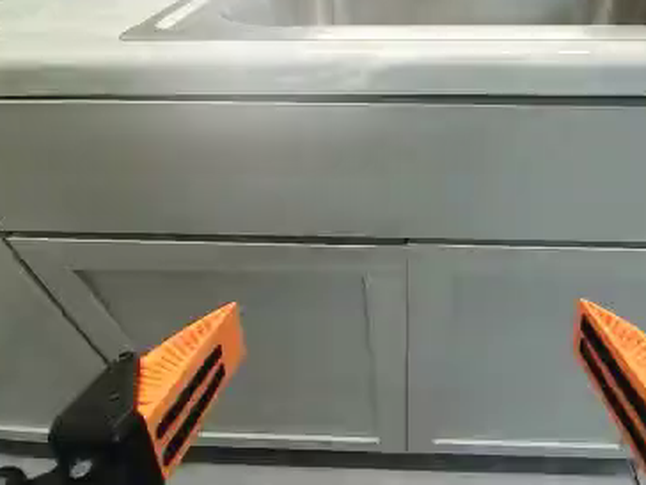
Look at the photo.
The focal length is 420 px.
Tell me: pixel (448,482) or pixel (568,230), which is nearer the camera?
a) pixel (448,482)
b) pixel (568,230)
b
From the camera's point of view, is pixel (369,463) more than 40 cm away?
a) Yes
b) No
a
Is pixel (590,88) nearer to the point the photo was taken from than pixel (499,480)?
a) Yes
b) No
a
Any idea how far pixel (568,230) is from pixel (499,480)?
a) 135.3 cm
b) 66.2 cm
b
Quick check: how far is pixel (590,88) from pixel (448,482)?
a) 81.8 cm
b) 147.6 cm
a
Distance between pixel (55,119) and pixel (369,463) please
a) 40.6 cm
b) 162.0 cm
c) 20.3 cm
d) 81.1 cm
d
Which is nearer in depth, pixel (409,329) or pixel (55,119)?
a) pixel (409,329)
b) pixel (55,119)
b
